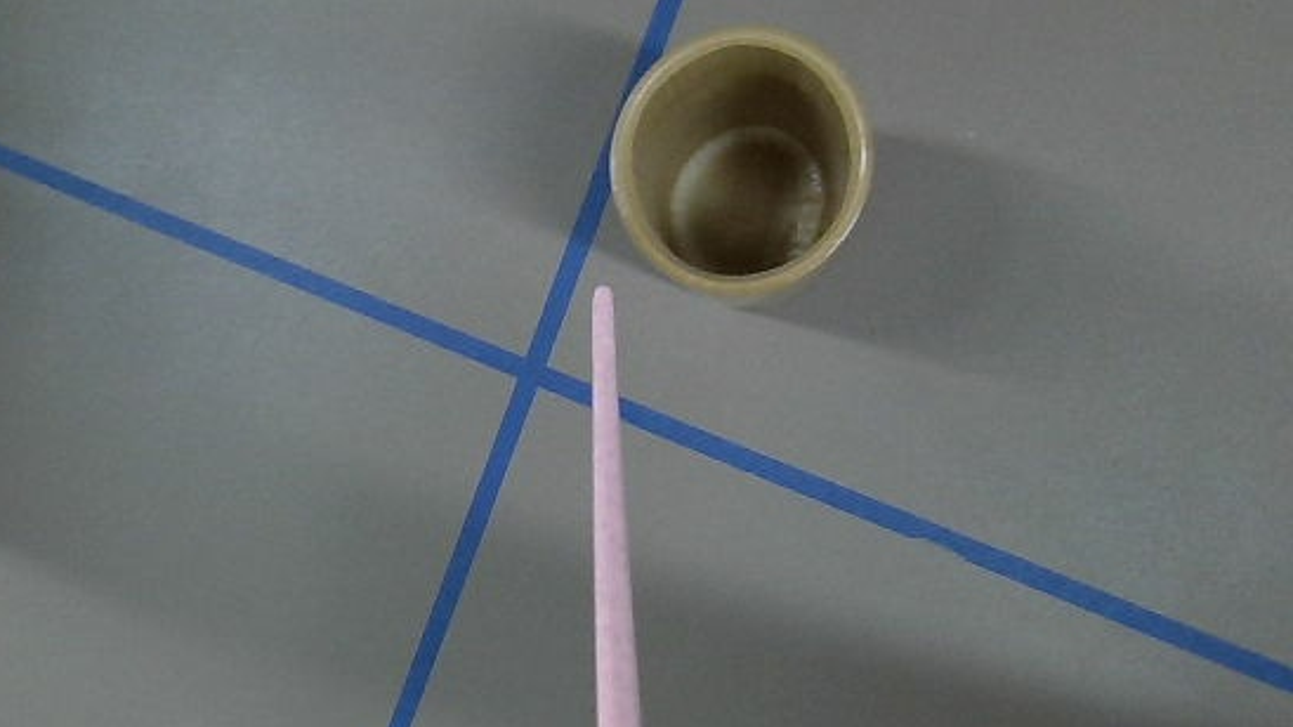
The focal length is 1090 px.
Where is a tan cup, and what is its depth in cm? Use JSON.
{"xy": [739, 142], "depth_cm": 45.6}
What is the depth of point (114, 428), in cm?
53.2
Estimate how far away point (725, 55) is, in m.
0.347
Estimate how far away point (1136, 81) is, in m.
0.426
